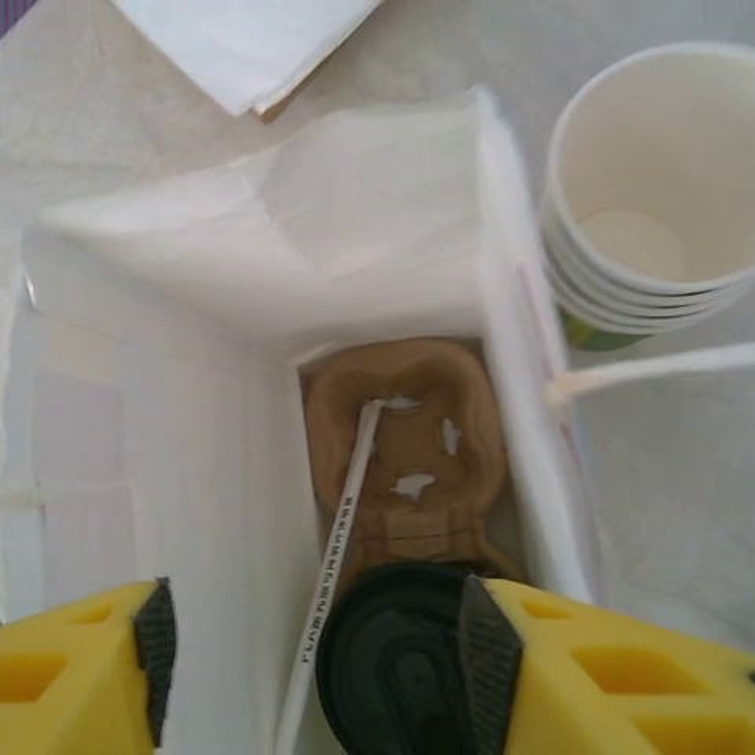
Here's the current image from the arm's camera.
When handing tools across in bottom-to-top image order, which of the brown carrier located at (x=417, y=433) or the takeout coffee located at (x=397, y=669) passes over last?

the brown carrier

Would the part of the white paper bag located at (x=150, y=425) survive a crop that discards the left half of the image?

no

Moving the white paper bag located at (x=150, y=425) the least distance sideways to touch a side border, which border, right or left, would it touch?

left

